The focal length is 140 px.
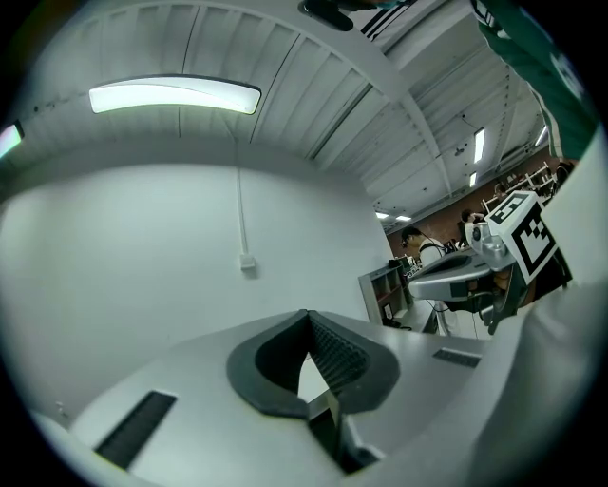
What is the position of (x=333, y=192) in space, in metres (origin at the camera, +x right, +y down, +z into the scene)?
(0.354, -0.591, 1.683)

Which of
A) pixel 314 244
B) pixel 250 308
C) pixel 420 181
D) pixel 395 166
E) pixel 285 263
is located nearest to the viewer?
pixel 250 308

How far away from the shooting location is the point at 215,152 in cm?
103.8

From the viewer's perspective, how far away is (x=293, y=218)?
119.8 centimetres

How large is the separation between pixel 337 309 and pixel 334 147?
1660 mm

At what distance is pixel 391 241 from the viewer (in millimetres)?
5245

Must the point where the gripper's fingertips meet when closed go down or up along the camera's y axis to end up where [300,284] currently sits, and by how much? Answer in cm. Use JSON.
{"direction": "down", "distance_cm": 26.1}

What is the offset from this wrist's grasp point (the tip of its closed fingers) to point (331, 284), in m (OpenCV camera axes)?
(0.206, 0.307, 1.026)

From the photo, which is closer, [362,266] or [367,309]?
[367,309]

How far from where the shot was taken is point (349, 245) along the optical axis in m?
1.44

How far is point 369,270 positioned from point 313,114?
1728 millimetres

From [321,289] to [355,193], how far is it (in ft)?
5.06

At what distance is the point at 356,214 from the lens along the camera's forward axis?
1.76 m

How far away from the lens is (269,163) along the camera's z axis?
1.32 m

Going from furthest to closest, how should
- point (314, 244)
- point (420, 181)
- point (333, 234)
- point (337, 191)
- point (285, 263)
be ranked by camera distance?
point (420, 181)
point (337, 191)
point (333, 234)
point (314, 244)
point (285, 263)

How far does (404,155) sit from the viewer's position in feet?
6.38

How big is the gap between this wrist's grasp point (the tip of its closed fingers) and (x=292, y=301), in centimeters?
89.0

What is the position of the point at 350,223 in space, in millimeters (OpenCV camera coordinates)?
(522, -207, 1607)

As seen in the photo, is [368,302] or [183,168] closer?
[183,168]

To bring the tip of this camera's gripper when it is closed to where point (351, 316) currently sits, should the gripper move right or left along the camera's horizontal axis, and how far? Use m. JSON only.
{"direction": "right", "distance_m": 0.396}

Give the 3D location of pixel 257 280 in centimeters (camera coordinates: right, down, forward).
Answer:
(-29.6, 24.7, 86.2)

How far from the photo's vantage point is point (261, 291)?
847mm

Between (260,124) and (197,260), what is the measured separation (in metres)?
1.32

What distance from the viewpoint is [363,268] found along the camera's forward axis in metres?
1.42

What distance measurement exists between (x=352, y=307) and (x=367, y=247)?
2.433 feet

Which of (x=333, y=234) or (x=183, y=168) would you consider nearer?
(x=183, y=168)

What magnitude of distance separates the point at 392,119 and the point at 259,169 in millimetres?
1725
